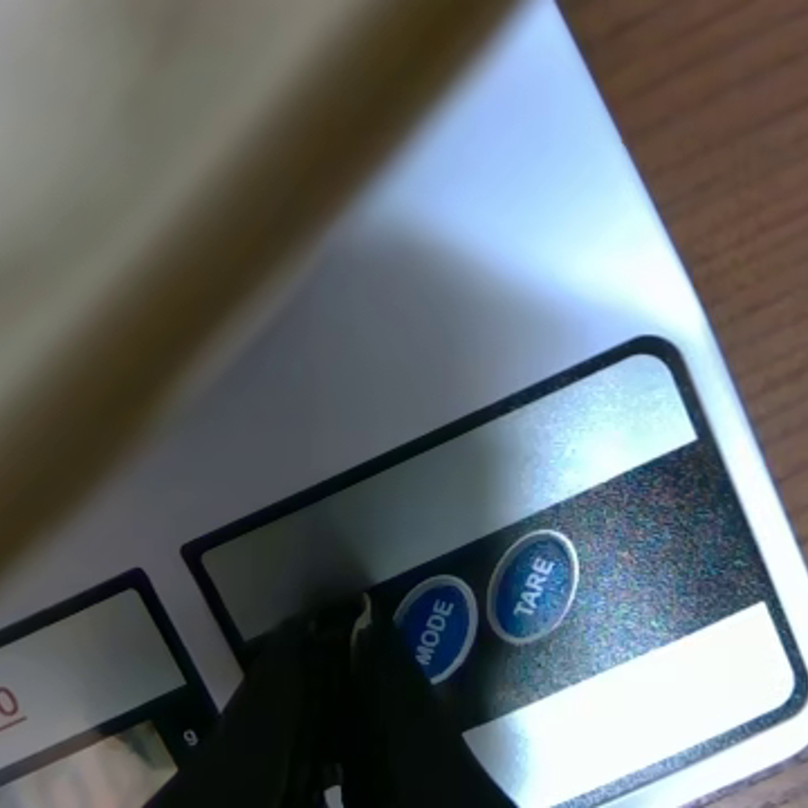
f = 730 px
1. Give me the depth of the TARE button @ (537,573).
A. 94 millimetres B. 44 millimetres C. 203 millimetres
A
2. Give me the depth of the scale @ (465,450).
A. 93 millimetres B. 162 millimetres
A
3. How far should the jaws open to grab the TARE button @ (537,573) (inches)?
0.4 inches
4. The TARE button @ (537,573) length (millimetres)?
16 millimetres
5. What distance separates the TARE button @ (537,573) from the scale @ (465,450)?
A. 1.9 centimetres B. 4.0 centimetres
A
